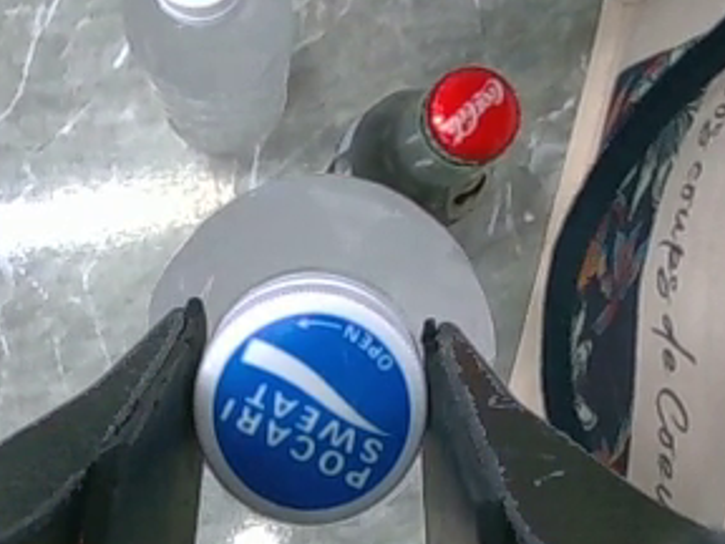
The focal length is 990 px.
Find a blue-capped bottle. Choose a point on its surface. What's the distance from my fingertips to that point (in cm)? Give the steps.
Where the fingertips would meet: pixel (322, 337), depth: about 14.9 cm
Blue-capped bottle: pixel (210, 18), depth: about 32.4 cm
Ahead = object depth - fingertip depth = 32.4 - 14.9 = 17.5 cm
Right of the fingertips: about -4.4 cm
Down from the fingertips: about -8.4 cm
Distance = sqrt(ahead^2 + right^2 + down^2) = sqrt(17.5^2 + (-4.4)^2 + (-8.4)^2) = 19.9 cm
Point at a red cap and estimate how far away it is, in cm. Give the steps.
Location: (474, 112)
Edges: (473, 66), (473, 162)
Apparent size = 162 - 66 = 96 px
Physical size: about 2.7 cm
Depth = focal length * physical size / apparent size = 990 * 2.7 / 96 = 27.8 cm
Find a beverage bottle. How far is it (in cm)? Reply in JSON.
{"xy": [318, 275], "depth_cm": 12.8}
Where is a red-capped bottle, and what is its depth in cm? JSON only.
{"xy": [429, 144], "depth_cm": 28.6}
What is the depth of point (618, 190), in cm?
40.4
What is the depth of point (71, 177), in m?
0.51
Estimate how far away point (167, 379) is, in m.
0.11
